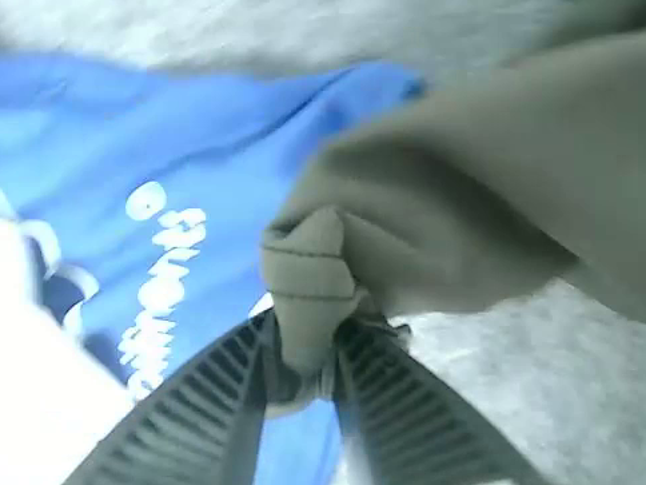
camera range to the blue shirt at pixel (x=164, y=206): 22.7 cm.
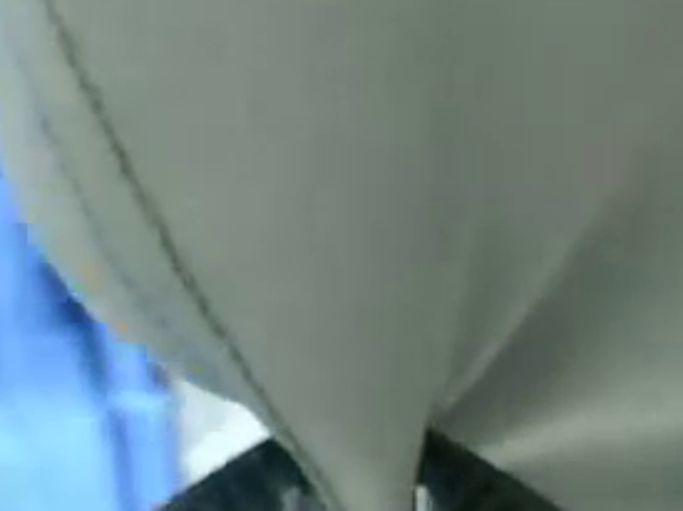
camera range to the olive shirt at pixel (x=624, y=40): 13.9 cm.
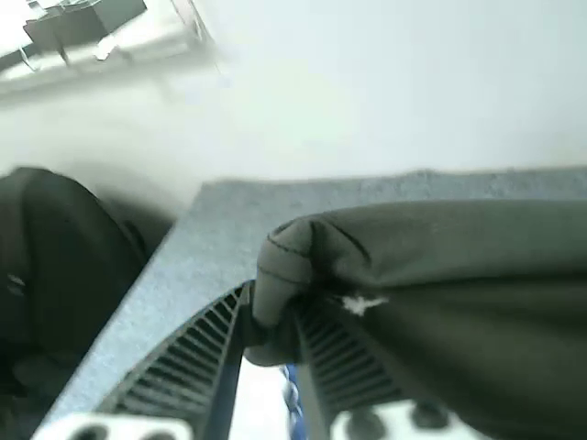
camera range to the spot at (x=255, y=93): 56.4 cm.
